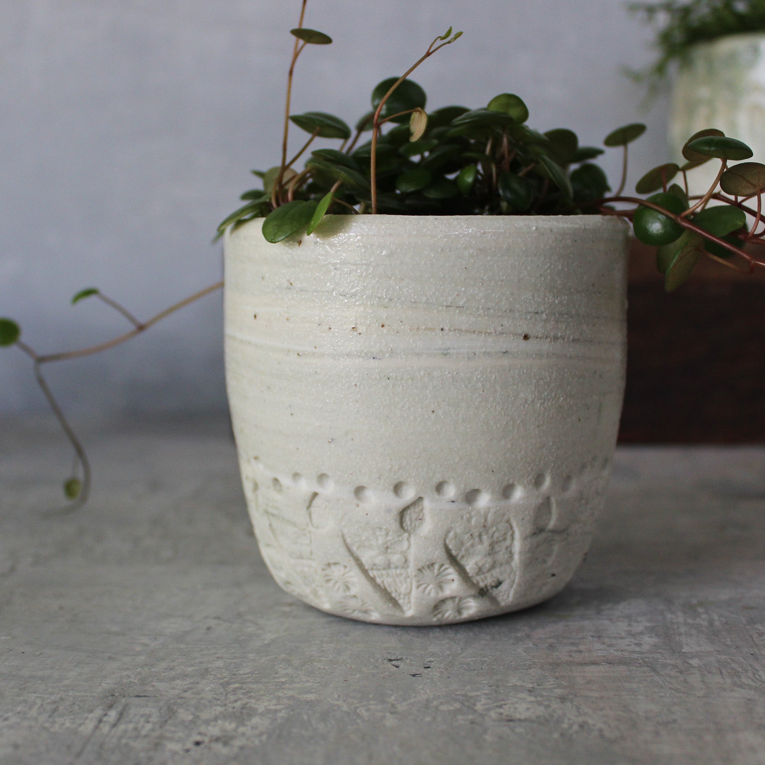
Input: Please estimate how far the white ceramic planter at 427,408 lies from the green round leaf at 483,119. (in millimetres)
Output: 70 millimetres.
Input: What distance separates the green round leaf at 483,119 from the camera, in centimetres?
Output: 30.6 centimetres.
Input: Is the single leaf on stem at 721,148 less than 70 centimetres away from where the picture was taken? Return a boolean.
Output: True
